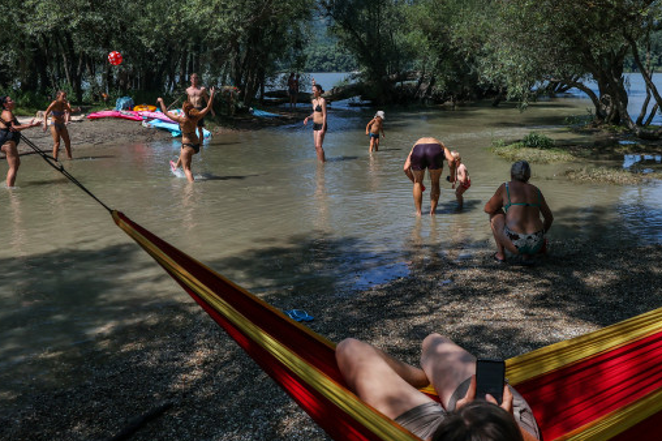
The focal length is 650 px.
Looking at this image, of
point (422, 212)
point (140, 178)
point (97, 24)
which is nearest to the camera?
point (422, 212)

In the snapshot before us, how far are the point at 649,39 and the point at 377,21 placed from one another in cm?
1726

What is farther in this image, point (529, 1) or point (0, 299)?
point (529, 1)

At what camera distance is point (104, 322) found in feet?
17.9

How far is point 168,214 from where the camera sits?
379 inches

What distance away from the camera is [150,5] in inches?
848

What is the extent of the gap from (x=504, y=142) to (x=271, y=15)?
900cm

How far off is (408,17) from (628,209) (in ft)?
78.5

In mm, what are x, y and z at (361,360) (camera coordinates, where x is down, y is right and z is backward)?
(618, 137, -2903)

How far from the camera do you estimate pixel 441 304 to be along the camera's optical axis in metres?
5.42

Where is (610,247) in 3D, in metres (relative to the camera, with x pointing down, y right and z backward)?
(0.30, 3.17, -7.30)

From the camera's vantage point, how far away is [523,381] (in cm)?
276

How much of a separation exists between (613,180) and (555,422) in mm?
10353

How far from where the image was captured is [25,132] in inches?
710

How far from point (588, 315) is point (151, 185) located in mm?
8824

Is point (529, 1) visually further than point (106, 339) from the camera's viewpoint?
Yes

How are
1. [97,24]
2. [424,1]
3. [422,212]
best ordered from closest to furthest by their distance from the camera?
[422,212] → [97,24] → [424,1]

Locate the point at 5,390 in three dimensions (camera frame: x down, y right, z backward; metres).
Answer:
(1.07, -2.04, -4.23)

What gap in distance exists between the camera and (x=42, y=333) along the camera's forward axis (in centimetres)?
527

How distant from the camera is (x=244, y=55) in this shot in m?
27.2

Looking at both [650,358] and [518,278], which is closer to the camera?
[650,358]

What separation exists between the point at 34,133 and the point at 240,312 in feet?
55.6

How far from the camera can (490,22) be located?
749 inches
